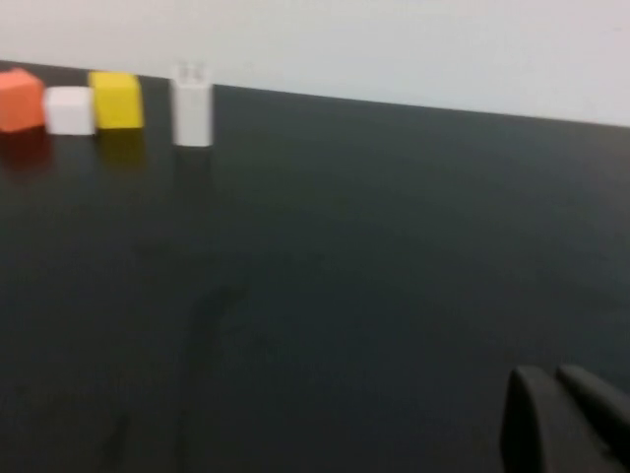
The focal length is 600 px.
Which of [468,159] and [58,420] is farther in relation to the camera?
[468,159]

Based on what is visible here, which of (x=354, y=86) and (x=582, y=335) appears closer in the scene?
(x=582, y=335)

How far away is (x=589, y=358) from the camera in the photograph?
32.9 centimetres

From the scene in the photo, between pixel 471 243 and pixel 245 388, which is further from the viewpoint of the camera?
pixel 471 243

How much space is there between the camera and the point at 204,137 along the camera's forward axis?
490 mm

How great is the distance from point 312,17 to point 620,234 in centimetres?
33.8

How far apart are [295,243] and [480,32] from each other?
31.6cm

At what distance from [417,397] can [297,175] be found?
22.2cm

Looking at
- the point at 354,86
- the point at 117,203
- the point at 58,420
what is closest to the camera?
the point at 58,420

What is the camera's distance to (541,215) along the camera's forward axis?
1.494 feet

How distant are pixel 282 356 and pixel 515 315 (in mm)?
147

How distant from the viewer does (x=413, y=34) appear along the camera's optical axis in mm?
576

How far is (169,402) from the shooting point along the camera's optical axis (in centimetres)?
28.3

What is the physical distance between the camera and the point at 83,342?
303 millimetres

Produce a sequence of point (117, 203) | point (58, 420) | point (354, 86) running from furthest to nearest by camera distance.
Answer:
point (354, 86) > point (117, 203) > point (58, 420)

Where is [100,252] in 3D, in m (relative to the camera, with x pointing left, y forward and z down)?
(0.127, 0.360, 0.002)

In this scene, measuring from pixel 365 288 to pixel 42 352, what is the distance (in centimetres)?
18.3

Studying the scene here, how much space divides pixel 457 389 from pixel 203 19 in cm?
43.8

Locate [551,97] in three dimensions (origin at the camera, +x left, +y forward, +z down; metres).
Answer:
(-0.239, 0.604, -0.153)

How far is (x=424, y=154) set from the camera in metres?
0.524

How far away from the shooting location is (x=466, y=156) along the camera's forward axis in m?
0.529

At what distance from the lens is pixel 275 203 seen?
1.423ft

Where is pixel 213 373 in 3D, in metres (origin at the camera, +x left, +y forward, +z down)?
(0.050, 0.300, 0.062)
